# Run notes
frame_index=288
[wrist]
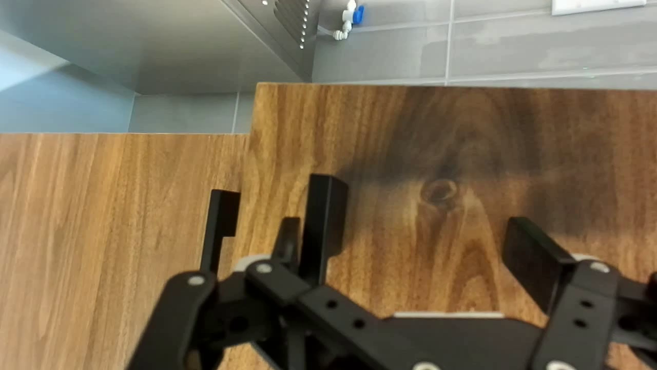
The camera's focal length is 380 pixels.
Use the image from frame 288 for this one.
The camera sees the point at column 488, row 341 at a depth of 3.4 inches.
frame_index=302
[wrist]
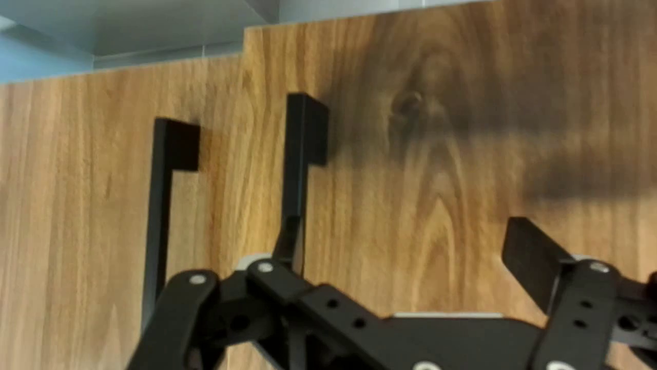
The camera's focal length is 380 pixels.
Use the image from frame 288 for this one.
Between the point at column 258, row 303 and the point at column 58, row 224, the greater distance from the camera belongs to the point at column 58, row 224.
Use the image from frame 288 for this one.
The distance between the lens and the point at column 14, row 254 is 15.9 inches.
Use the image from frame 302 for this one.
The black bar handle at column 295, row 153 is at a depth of 8.0 inches.
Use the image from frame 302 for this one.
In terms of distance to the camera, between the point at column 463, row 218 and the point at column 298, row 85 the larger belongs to the point at column 298, row 85.
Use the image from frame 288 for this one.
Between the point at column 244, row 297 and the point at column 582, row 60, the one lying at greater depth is the point at column 582, row 60.
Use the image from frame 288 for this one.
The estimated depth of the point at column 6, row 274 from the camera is 15.8 inches.
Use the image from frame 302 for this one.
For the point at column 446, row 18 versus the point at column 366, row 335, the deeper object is the point at column 446, row 18.
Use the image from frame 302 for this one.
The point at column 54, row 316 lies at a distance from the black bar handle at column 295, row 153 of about 11.2 inches.
